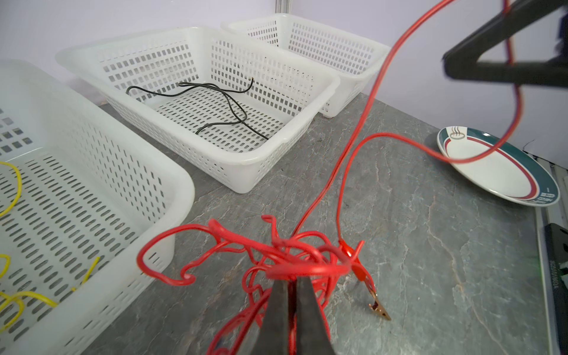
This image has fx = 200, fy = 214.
Prompt: How far does the surface at (87,154) lie from the point of view of this shot in cm? Answer in a sentence.
Response: It's roughly 24.3 centimeters from the lens.

Prompt: Report the point-to-point distance between the surface at (394,192) and the surface at (189,288). Give it in cm. Tell me briefly.
Response: 31.0 centimeters or so.

Prompt: Distance of the surface at (494,131) from the lens in cm? Tell me briefly.
Response: 47.3 centimeters.

Prompt: What's the straight distance from the surface at (494,131) over to the surface at (227,203) in cm? Answer in a sentence.
Response: I get 62.0 centimeters.

Prompt: If you stretched a string from the surface at (443,141) straight to the surface at (417,170), how long would it be in cm? Tell me briefly.
Response: Estimated: 10.6 centimeters.

Prompt: Is the surface at (189,288) or the surface at (417,170) the nearer one? Tell me briefly.
Response: The surface at (189,288), it seems.

Prompt: What is the distance between the camera and the surface at (227,203) in cm? Answer in a sentence.
Response: That's 27.3 centimeters.

Prompt: Where along the depth axis is the surface at (443,141), counting from the camera in cm? Tell me briefly.
Response: About 40.8 centimeters from the camera.

